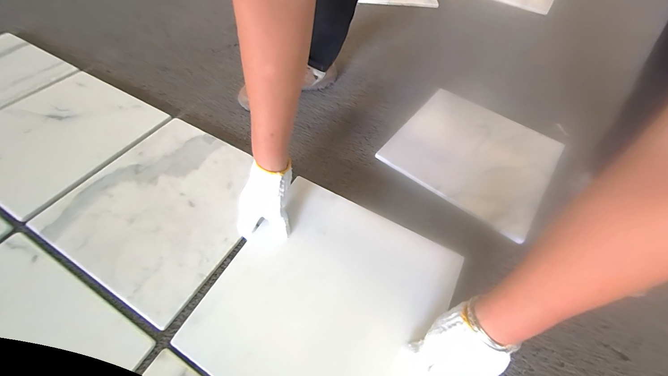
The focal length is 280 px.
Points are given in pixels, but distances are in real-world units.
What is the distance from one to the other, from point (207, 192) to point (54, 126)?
349 millimetres

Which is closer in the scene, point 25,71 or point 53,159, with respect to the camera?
point 53,159

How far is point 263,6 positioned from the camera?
0.270m

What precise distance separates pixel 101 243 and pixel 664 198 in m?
0.608

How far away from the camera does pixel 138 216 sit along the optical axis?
449mm

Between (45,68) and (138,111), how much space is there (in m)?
0.254

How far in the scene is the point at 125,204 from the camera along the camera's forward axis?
466mm

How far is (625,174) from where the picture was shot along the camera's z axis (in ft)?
0.631

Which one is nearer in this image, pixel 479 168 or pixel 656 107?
pixel 656 107

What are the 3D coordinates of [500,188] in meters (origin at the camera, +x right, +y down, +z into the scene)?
(0.307, 0.000, 0.518)

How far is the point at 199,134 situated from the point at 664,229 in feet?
2.157

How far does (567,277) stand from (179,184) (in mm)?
548

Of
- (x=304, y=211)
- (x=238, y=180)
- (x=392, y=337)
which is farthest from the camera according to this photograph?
(x=238, y=180)

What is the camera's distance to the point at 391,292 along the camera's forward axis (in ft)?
1.319

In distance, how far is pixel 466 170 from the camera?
0.558m

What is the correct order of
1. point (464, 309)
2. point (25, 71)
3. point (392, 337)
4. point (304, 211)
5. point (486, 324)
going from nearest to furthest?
point (486, 324), point (464, 309), point (392, 337), point (304, 211), point (25, 71)

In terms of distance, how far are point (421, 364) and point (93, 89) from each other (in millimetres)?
826

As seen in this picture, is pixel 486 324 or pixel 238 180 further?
pixel 238 180

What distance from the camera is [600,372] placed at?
0.371 meters

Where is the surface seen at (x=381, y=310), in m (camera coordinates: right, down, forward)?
(0.066, 0.170, 0.390)

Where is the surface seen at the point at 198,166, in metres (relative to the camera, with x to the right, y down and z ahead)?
(-0.260, -0.041, 0.538)

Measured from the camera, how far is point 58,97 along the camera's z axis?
602 mm

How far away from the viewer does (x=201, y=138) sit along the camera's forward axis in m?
0.586
